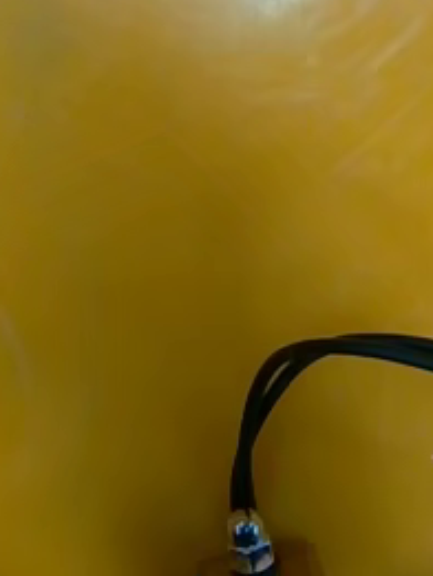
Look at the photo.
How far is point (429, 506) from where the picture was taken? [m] 0.116
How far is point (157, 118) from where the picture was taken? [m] 0.103
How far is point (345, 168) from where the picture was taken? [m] 0.105
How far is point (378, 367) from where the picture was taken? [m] 0.111
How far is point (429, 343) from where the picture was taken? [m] 0.110
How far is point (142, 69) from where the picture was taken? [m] 0.101
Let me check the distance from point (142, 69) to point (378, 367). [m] 0.047
